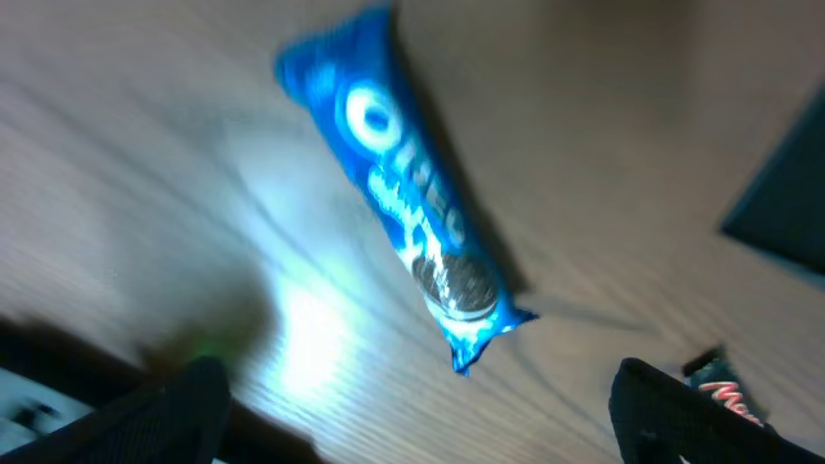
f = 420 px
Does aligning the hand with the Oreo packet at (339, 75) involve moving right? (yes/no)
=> No.
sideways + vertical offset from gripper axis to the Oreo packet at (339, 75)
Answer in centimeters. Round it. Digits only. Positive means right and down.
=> -3, -5
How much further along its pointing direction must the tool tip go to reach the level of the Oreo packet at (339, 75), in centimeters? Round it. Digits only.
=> 13
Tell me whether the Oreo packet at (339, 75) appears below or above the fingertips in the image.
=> Above.
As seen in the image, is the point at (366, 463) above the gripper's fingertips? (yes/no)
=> No.
